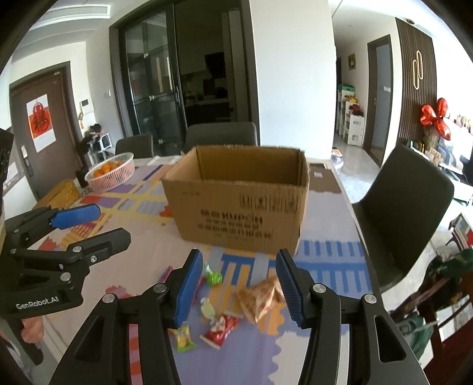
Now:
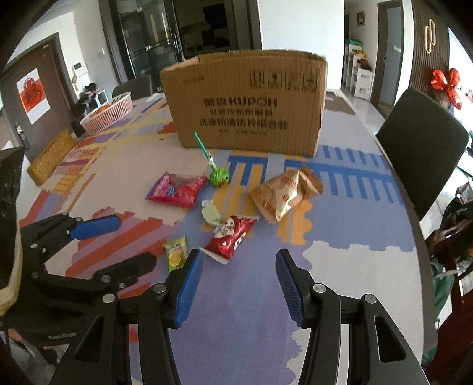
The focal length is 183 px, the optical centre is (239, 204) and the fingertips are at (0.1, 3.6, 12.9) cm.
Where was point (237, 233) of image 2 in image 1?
[227, 328]
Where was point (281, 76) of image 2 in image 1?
[266, 201]
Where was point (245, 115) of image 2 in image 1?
[236, 226]
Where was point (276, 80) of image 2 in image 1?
[262, 204]
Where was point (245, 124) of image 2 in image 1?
[236, 232]
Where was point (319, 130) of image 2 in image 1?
[298, 239]
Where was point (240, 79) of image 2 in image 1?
[231, 200]
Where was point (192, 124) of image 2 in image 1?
[190, 225]
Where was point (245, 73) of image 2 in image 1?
[235, 196]
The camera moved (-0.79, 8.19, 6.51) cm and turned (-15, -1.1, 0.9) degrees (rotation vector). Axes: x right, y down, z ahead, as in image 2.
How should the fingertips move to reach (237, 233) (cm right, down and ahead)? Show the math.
Match in image 1: (227, 328)
Lens distortion: too large to triangulate
Depth by eye ≈ 17.8 cm
Right of the camera = (x - centre x) × depth / focal length = (237 - 239) × 17.8 / 183 = -0.2 cm
Down from the camera = (y - centre y) × depth / focal length = (233 - 204) × 17.8 / 183 = 2.8 cm
From the fingertips = (right, down, depth) - fingertips = (-0.2, 2.8, 17.8) - (0.1, 3.6, 12.9) = (-0.3, -0.8, 4.9) cm
Would the fingertips close on that exact spot? no
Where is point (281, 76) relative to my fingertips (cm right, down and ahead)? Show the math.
Match in image 1: (266, 201)
Lens distortion: too large to triangulate
Depth by eye ≈ 17.3 cm
Right of the camera ≈ 5.0 cm
Down from the camera ≈ -15.0 cm
From the fingertips = (right, down, depth) - fingertips = (5.0, -15.0, 17.3) - (0.1, 3.6, 12.9) = (4.9, -18.6, 4.4) cm
Would the fingertips close on that exact spot? no
